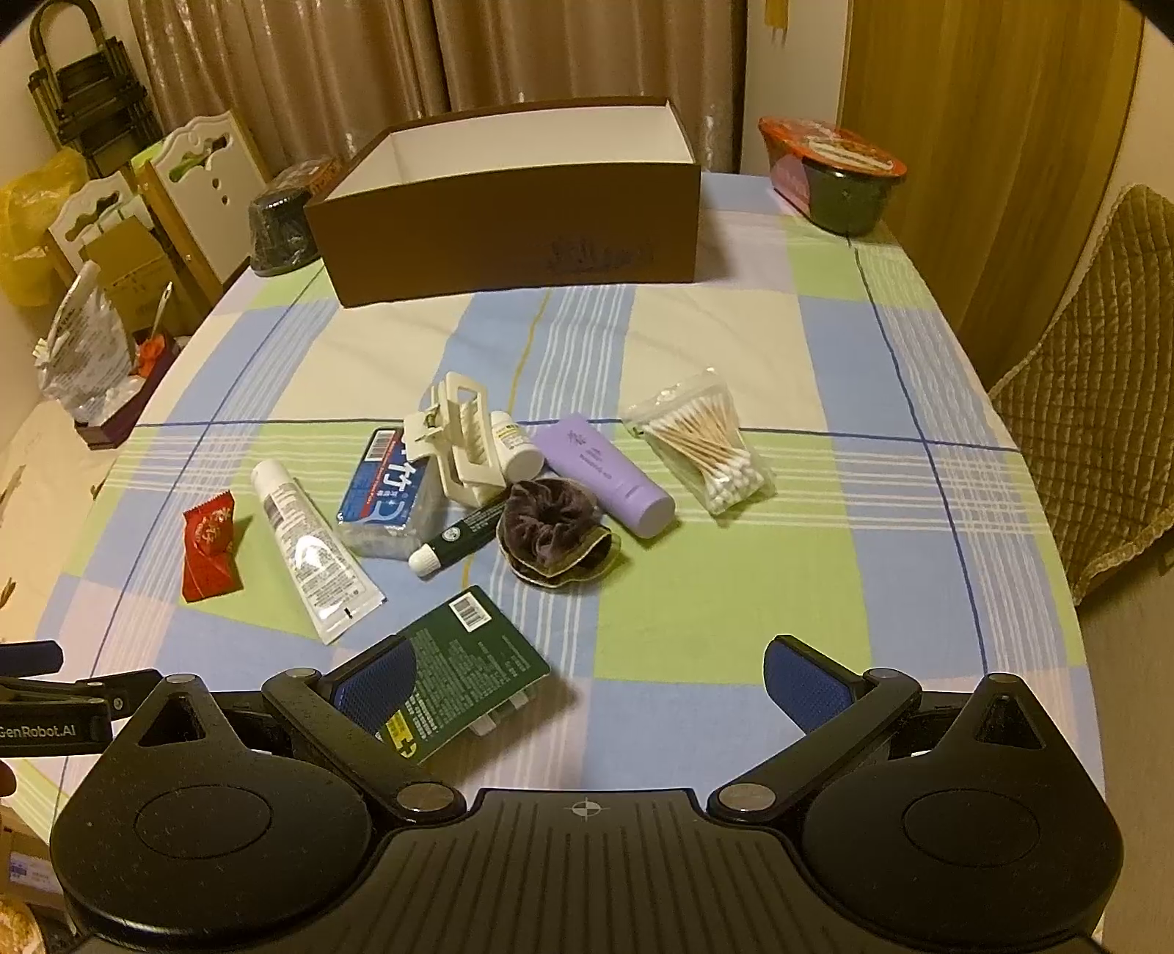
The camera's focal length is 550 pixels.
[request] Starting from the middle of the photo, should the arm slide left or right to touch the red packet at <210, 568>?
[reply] left
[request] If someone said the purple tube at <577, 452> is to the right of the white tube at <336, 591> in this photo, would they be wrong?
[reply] no
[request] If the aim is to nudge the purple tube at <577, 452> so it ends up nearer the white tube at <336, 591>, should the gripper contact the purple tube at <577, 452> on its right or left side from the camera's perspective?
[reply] right
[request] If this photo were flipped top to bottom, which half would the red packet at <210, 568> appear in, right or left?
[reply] left
